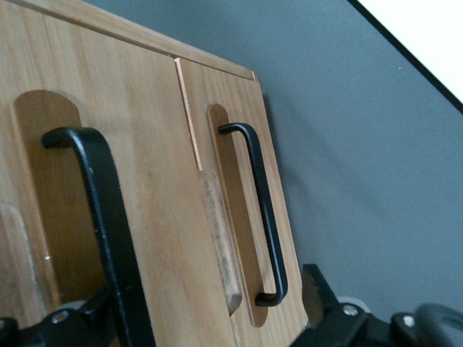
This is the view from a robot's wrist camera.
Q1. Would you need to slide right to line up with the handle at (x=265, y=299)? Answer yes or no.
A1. Yes.

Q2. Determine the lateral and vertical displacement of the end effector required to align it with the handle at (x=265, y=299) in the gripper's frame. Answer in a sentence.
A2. Aligning the claw with the handle at (x=265, y=299) in gripper coordinates takes 3.7cm to the right and 7.1cm down.

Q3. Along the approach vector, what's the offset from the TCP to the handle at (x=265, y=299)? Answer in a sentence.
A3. In the pointing direction, the distance still to close between the jaws and the handle at (x=265, y=299) is 8.6cm.

